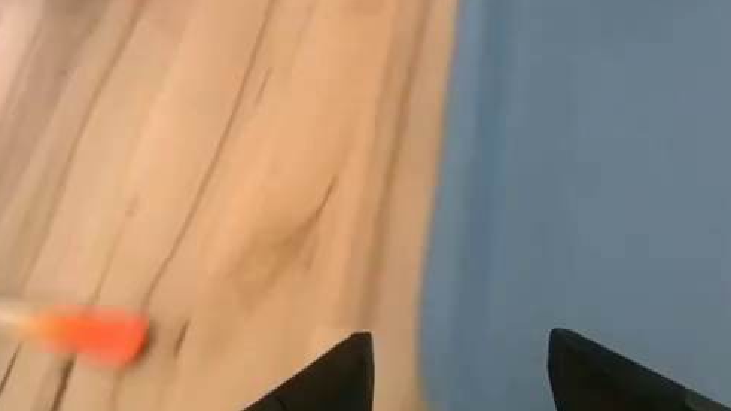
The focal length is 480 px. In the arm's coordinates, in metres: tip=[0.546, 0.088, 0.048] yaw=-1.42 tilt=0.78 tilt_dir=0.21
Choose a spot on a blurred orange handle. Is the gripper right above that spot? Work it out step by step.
Blurred orange handle: pixel (91, 331)
Where the gripper would land: (457, 389)
Error right in the image ≈ -0.124 m
Error up in the image ≈ 0.022 m
Image right, in the arm's axes = (cos(yaw), sin(yaw)) = (cos(-1.42), sin(-1.42)) = (0.150, -0.989)
Image up, in the arm's axes = (-sin(yaw), cos(yaw)) = (0.989, 0.150)
Move = error right × image right + error up × image up = -0.124 × (0.150, -0.989) + 0.022 × (0.989, 0.150) = (0.003, 0.126) m
New position = tip + move = (0.546, 0.088) + (0.003, 0.126) = (0.549, 0.214) m
Length of the move = √(0.003² + 0.126²) = 0.126 m
Lined up (within 0.02 m)? 0.126 ≥ 0.02, so no
